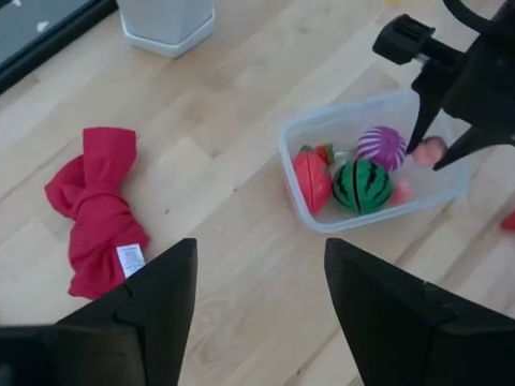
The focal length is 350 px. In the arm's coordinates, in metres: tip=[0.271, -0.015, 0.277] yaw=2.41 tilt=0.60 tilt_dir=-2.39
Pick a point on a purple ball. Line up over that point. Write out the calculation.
Purple ball: at (381, 145)
Where the gripper would land: (228, 277)
Gap right in the picture ≈ 0.169 m
Gap up in the picture ≈ 0.141 m
Picture right, in the arm's axes = (cos(yaw), sin(yaw)) = (cos(2.41), sin(2.41)) = (-0.744, 0.668)
Picture up, in the arm's axes = (-sin(yaw), cos(yaw)) = (-0.668, -0.744)
Move = gap right * picture right + gap up * picture up = 0.169 * (-0.744, 0.668) + 0.141 * (-0.668, -0.744) = (-0.220, 0.008) m
Target = tip + move = (0.271, -0.015) + (-0.220, 0.008) = (0.051, -0.007) m
Distance to move = sqrt((-0.220)^2 + 0.008^2) = 0.220 m
Lined up already (within 0.02 m)? 0.220 >= 0.02, so no
